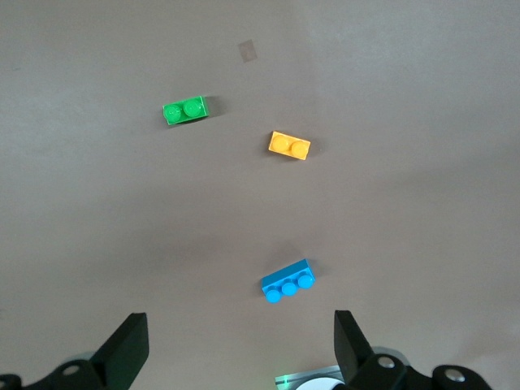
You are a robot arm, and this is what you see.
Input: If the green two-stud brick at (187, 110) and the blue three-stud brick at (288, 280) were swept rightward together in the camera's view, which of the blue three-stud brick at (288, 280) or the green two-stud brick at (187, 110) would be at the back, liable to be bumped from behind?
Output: the green two-stud brick
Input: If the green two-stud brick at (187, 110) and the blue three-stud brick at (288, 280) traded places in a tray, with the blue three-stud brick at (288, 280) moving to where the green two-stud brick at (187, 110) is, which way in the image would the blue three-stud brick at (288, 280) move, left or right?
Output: left
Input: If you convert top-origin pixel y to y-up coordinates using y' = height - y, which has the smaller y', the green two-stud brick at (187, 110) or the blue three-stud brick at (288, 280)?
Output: the blue three-stud brick
